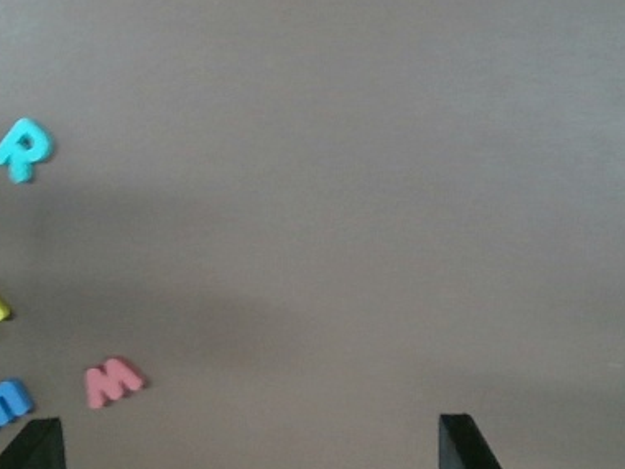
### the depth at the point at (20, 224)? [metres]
0.391 m

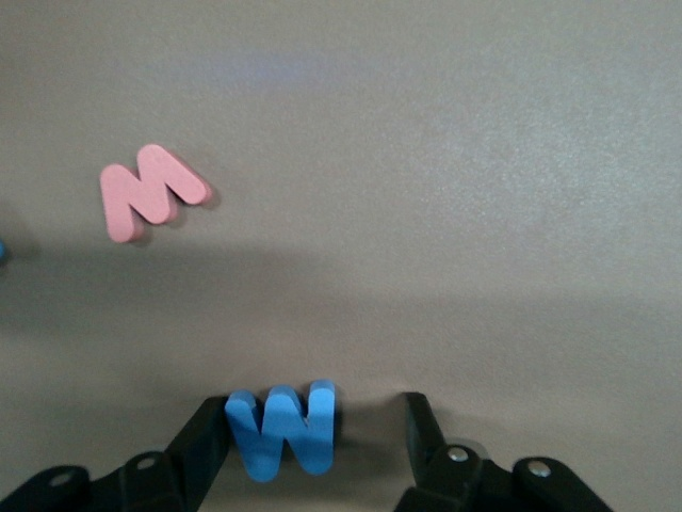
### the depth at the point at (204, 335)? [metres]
0.148 m

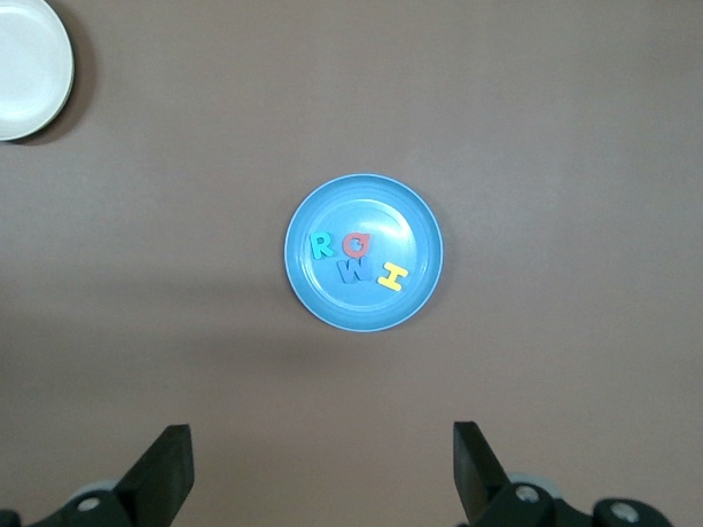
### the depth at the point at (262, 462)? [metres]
0.601 m

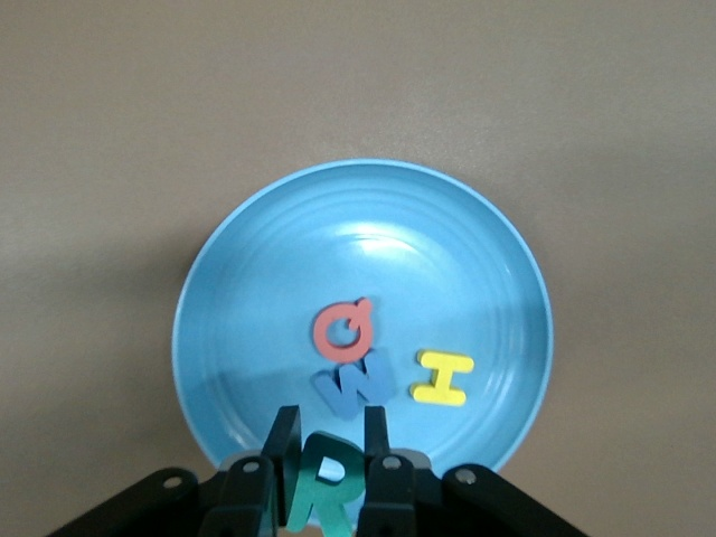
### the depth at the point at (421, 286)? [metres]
0.241 m

